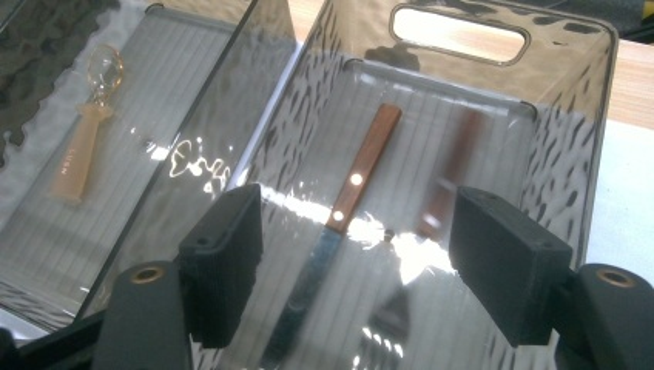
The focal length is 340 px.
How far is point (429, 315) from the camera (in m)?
0.20
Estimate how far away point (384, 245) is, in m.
0.22
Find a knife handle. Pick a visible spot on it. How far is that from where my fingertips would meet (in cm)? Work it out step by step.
Where the fingertips would meet: at (352, 204), depth ≈ 11.2 cm
Knife handle: at (389, 113), depth ≈ 24.5 cm
Forward = object depth − fingertip depth = 24.5 − 11.2 = 13.3 cm
Right of the fingertips ≈ 3.7 cm
Down from the fingertips ≈ -5.9 cm
Straight-line distance = √(forward² + right² + down²) = √(13.3² + 3.7² + (-5.9)²) = 15.0 cm
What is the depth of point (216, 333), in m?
0.07
